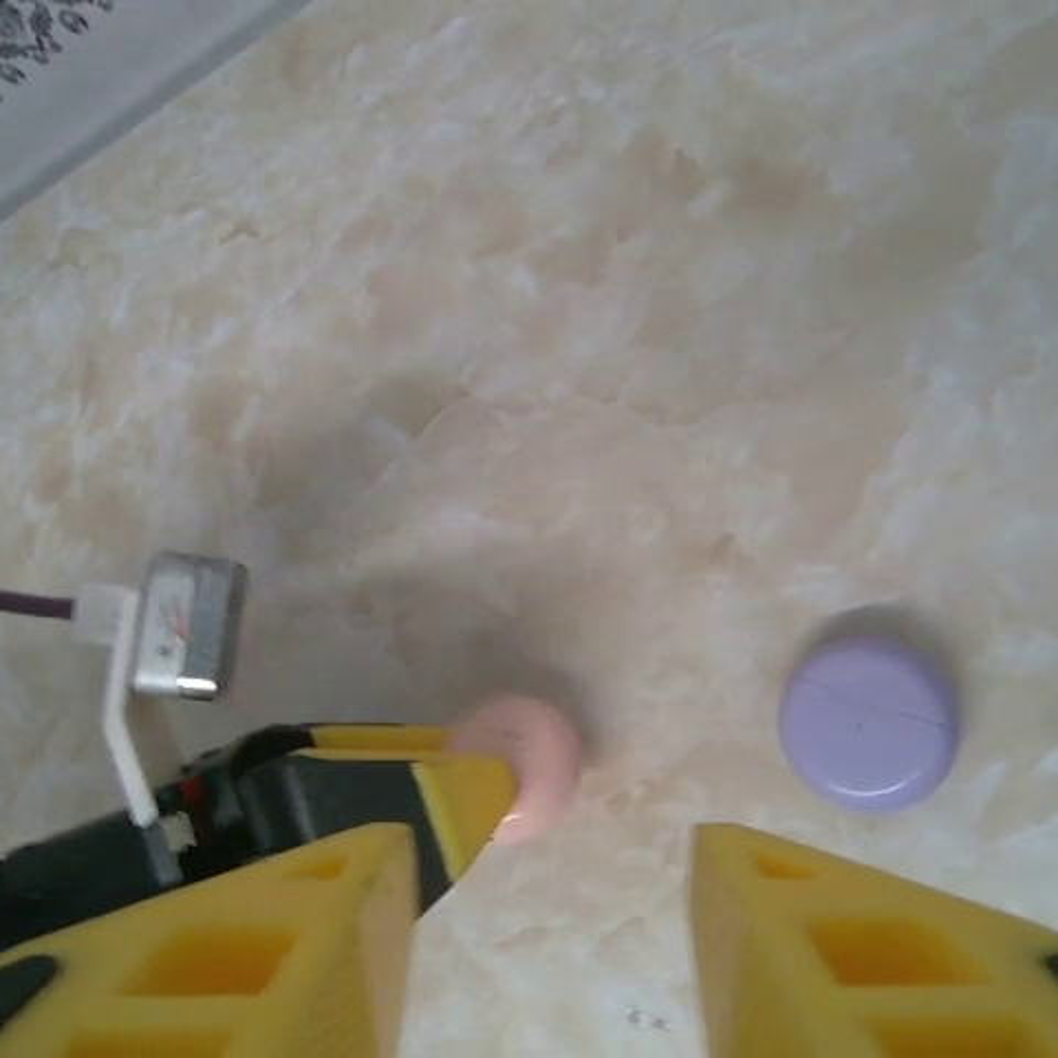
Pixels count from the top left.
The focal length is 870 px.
The real-world width of the round lilac case near (869, 717) is close to 0.048m.
A straight line from the round lilac case near (869, 717) to the beige marbled table near (721, 331) would be 0.142m long.
The photo places the beige marbled table near (721, 331) at a depth of 0.306m.
